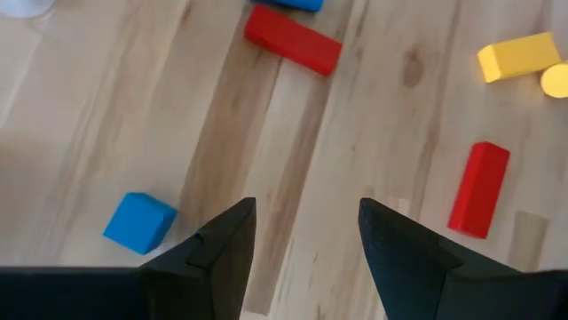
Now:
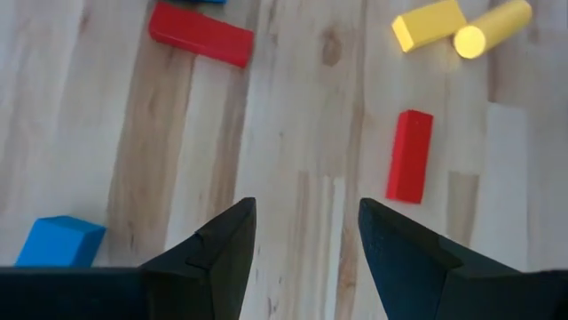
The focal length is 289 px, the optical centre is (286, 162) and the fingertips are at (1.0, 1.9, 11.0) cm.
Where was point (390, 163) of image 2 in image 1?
[457, 193]
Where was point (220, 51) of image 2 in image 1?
[307, 58]
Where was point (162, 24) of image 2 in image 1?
[256, 26]
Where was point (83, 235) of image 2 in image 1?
[163, 214]
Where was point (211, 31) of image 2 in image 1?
[300, 38]
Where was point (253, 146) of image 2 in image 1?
[325, 155]
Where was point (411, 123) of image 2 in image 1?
[485, 155]
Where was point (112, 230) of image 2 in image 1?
[183, 214]
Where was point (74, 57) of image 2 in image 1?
[173, 46]
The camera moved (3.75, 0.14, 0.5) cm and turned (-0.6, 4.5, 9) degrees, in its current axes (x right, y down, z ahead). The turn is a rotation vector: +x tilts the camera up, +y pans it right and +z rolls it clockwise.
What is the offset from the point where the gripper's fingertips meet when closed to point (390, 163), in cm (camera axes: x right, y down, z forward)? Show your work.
Same point in image 1: (457, 193)
Lens distortion: small
Corrected for the turn = (457, 193) rotated by (0.6, -4.5, -9) degrees = (430, 164)
Disparity in x = 430 - 390 = 40 px
Pixels from centre = 430 - 286 = 144 px
Depth = (focal length · move right - pixels from centre · move ahead) / disparity = (289 · 3.75 - 144 · 0.5) / 40 = (1083.75 - 72) / 40 = 1011.75 / 40 = 25.3 cm
Right of the camera = (x - centre x) · depth / focal length = (390 - 286) · 25.3 / 289 = 9.1 cm
Down from the camera = (y - centre y) · depth / focal length = (163 - 162) · 25.3 / 289 = 0.1 cm
Offset = (right, down, depth) - fingertips = (9.1, 0.1, 25.3) - (1.0, 1.9, 11.0) = (8.1, -1.8, 14.3) cm
Between the fingers? no
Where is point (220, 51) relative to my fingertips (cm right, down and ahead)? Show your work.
Same point in image 1: (307, 58)
Lens distortion: small
Corrected for the turn = (307, 58) rotated by (0.6, -4.5, -9) degrees = (268, 54)
Disparity in x = 268 - 220 = 48 px
Pixels from centre = 268 - 286 = -18 px
Depth = (focal length · move right - pixels from centre · move ahead) / disparity = (289 · 3.75 - (-18) · 0.5) / 48 = (1083.75 - (-9)) / 48 = 1092.75 / 48 = 22.8 cm
Right of the camera = (x - centre x) · depth / focal length = (220 - 286) · 22.8 / 289 = -5.2 cm
Down from the camera = (y - centre y) · depth / focal length = (51 - 162) · 22.8 / 289 = -8.8 cm
Offset = (right, down, depth) - fingertips = (-5.2, -8.8, 22.8) - (1.0, 1.9, 11.0) = (-6.2, -10.7, 11.8) cm
Between the fingers? no
